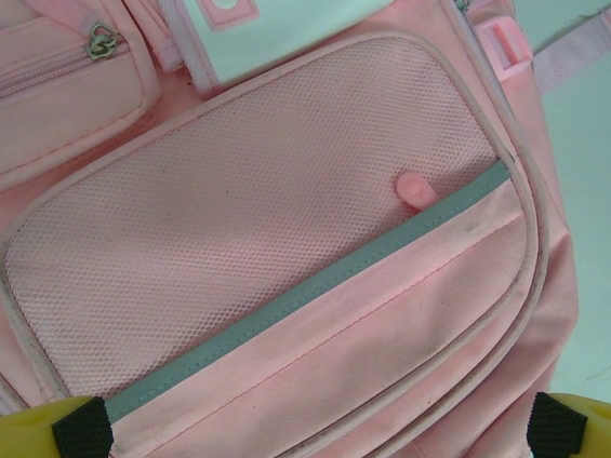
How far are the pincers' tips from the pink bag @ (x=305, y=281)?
9.3 centimeters

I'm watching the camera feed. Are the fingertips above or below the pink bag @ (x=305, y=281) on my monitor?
below

